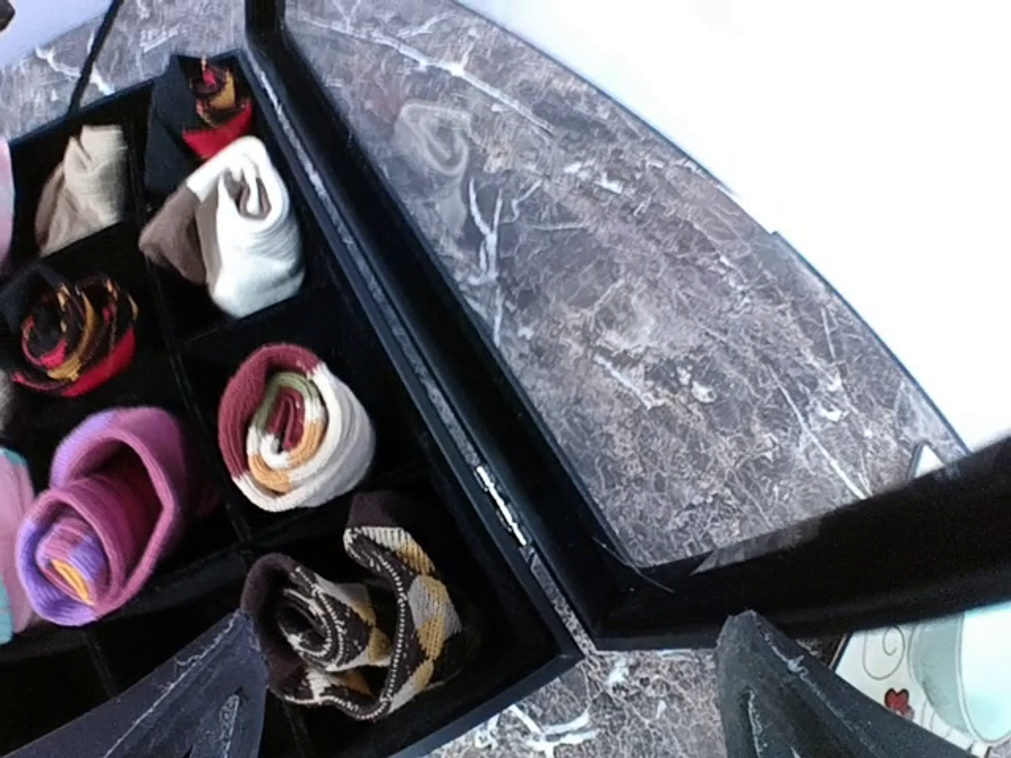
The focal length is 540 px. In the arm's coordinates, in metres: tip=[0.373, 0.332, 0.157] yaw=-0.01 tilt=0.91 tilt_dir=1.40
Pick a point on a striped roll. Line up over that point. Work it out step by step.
Striped roll: at (293, 427)
Spot straight below the gripper: (443, 641)
Error right in the image ~ -0.052 m
Error up in the image ~ 0.060 m
Image right, in the arm's axes = (cos(yaw), sin(yaw)) = (cos(-0.01), sin(-0.01)) = (1.000, -0.010)
Image up, in the arm's axes = (-sin(yaw), cos(yaw)) = (0.010, 1.000)
Move = error right * image right + error up * image up = -0.052 * (1.000, -0.010) + 0.060 * (0.010, 1.000) = (-0.051, 0.061) m
New position = tip + move = (0.373, 0.332) + (-0.051, 0.061) = (0.322, 0.393) m
Length of the move = sqrt((-0.051)**2 + 0.061**2) = 0.080 m
Lined up before the move (within 0.02 m)? 0.080 >= 0.02, so no
